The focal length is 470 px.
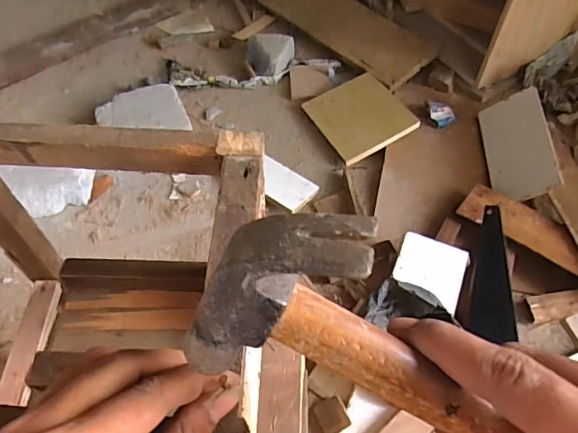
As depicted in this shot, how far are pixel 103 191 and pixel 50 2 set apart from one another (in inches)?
33.58

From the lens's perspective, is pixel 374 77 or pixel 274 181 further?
pixel 374 77

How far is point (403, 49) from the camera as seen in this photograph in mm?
1256

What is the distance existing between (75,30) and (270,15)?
566 mm

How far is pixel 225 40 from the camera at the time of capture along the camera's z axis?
1316 millimetres

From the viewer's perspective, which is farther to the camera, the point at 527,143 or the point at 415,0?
the point at 415,0

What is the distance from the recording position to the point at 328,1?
1.402m

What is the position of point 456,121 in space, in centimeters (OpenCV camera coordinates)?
(40.5, -23.0, 114.0)

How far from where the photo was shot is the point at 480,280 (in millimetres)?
836

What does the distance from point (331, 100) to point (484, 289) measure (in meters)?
0.595

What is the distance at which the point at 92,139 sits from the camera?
0.329 m

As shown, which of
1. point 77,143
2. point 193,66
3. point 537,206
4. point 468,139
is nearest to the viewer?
point 77,143

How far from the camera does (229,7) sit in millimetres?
1444

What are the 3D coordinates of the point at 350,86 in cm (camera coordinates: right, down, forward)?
(15.7, -33.4, 119.5)

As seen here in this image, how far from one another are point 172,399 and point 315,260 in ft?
0.347

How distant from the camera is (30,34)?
4.523 feet

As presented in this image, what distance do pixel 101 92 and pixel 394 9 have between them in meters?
0.871

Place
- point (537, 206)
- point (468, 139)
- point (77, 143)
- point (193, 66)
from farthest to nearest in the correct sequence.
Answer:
point (193, 66) > point (468, 139) > point (537, 206) > point (77, 143)

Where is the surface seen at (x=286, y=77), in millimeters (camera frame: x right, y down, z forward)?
(-6, -373, 1252)

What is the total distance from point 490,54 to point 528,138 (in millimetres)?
271

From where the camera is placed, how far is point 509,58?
1174 mm

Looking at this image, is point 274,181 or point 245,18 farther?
point 245,18

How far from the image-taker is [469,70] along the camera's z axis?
1.254m
